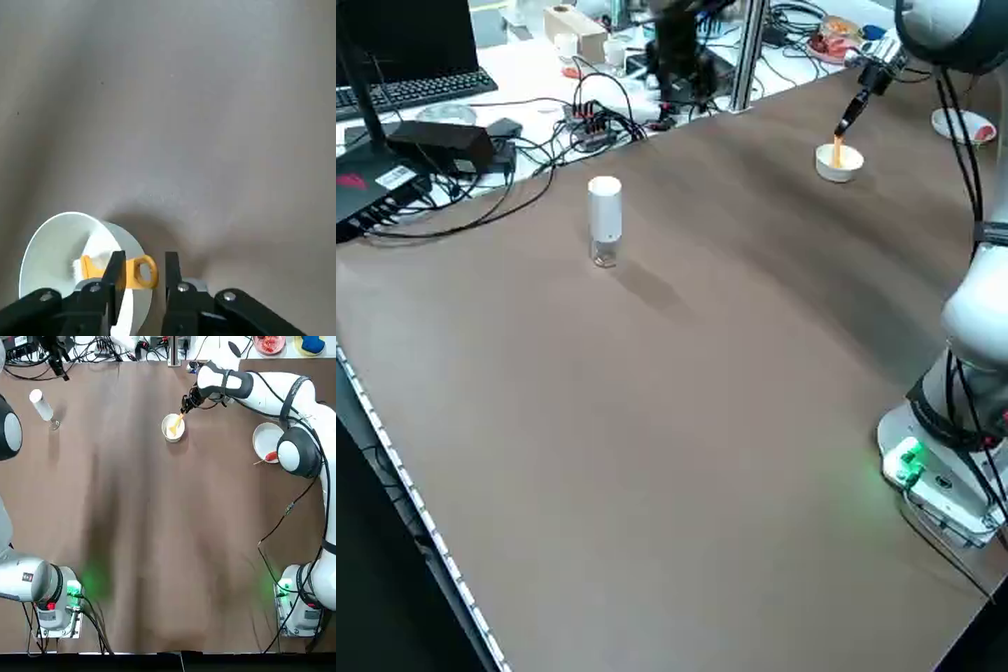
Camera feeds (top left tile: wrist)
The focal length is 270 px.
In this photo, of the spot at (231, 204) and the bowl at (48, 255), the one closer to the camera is the spot at (231, 204).
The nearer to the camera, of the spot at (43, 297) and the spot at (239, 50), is the spot at (43, 297).
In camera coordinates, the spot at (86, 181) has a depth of 10.5 in.
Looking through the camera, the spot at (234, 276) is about 7.5 in away.
